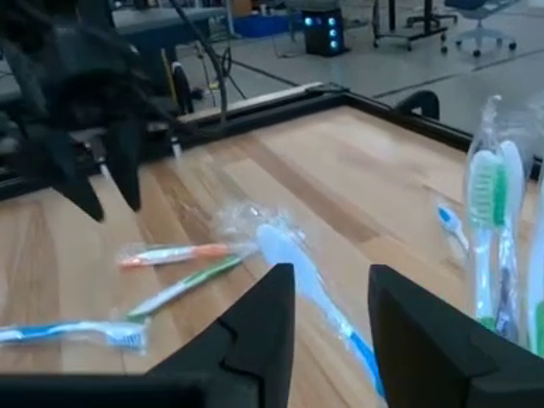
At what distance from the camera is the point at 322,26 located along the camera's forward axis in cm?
495.3

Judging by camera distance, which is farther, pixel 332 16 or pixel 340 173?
pixel 332 16

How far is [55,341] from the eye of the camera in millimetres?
371

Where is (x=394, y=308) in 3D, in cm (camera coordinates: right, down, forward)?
(2.3, 1.9, 8.4)

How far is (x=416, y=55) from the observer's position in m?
4.445

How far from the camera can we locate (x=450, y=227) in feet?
1.378

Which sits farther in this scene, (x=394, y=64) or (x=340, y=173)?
(x=394, y=64)

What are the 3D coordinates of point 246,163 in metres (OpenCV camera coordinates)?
(-0.034, -0.055, 0.633)

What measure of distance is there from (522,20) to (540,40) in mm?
969

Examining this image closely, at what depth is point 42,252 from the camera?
19.65 inches

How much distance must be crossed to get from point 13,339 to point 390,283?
0.377 m

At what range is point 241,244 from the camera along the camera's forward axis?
17.89 inches

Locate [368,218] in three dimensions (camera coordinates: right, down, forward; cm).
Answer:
(10.0, 1.5, 46.8)

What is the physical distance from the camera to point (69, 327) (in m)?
0.368

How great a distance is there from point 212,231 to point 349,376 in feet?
0.780

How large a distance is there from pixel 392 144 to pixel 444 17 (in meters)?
5.152

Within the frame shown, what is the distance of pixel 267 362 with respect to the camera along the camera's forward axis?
64 millimetres

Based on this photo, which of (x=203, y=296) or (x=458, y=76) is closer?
(x=203, y=296)

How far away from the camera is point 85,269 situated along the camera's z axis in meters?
0.457

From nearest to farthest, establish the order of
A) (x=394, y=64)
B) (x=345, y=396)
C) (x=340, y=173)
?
(x=345, y=396), (x=340, y=173), (x=394, y=64)

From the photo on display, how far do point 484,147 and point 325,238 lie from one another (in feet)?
0.912

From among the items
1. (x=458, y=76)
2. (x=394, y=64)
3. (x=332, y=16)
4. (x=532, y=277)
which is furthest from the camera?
(x=332, y=16)

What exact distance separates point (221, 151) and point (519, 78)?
11.594 ft
